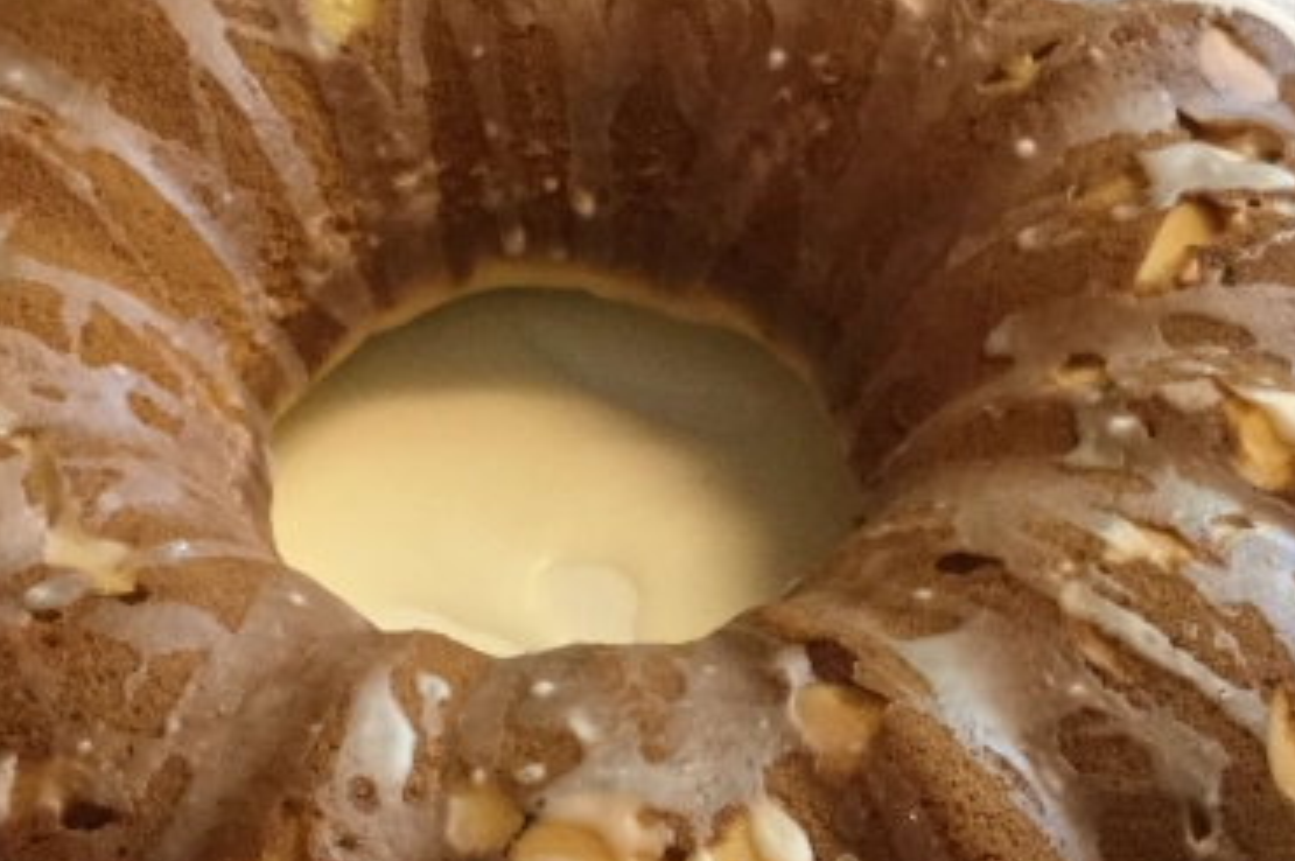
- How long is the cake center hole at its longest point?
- 7.8 cm
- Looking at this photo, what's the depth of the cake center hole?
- 46.0 cm
